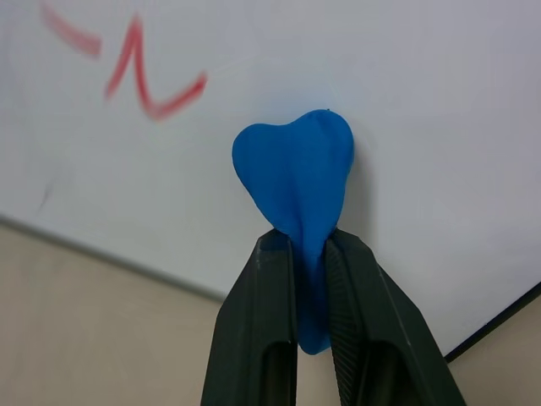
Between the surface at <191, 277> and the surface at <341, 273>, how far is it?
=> 4.6 inches
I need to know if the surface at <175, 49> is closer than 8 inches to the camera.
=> Yep
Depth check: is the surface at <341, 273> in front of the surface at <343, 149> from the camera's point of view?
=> Yep
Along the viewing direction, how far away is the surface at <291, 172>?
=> 3.8 inches
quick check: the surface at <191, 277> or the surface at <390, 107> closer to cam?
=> The surface at <390, 107>
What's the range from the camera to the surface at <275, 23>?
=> 4.1 inches
